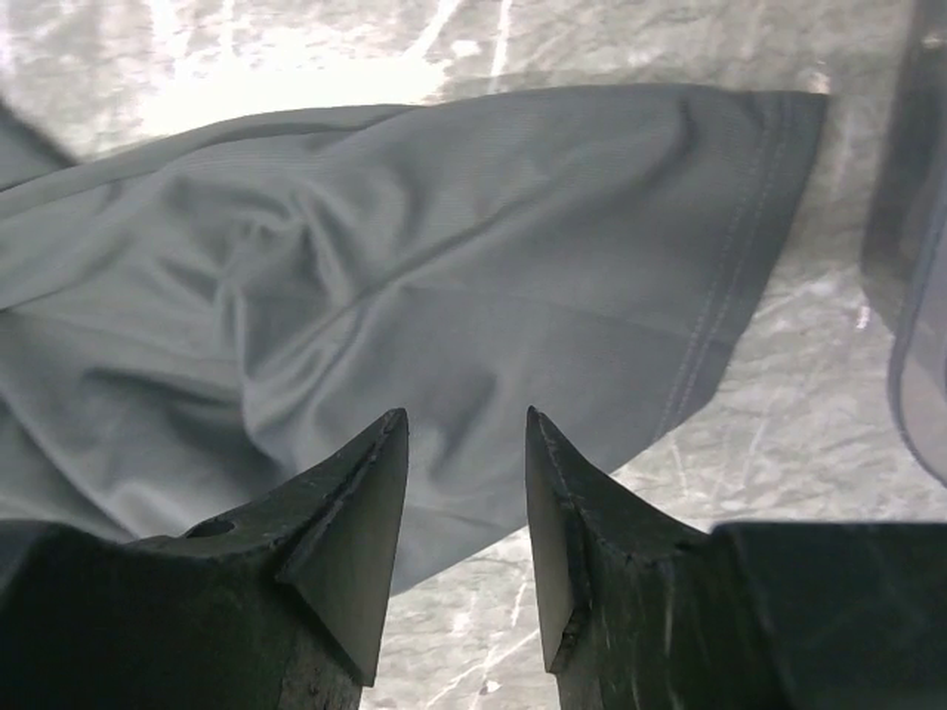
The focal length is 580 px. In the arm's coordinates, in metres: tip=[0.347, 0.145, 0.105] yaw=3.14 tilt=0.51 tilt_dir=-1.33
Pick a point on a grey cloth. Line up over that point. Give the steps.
Grey cloth: at (225, 292)
Going straight down, the gripper lands at: (505, 313)
Offset right in the image ≈ -0.118 m
Offset up in the image ≈ 0.007 m
Image right, in the arm's axes = (cos(yaw), sin(yaw)) = (cos(3.14), sin(3.14)) = (-1.000, 0.002)
Image up, in the arm's axes = (-sin(yaw), cos(yaw)) = (-0.002, -1.000)
Move = offset right × image right + offset up × image up = -0.118 × (-1.000, 0.002) + 0.007 × (-0.002, -1.000) = (0.118, -0.007) m
Goal = tip + move = (0.347, 0.145) + (0.118, -0.007) = (0.465, 0.138) m
Length of the move = √(0.118² + (-0.007)²) = 0.118 m
Lined up already (within 0.02 m)? 0.118 ≥ 0.02, so no
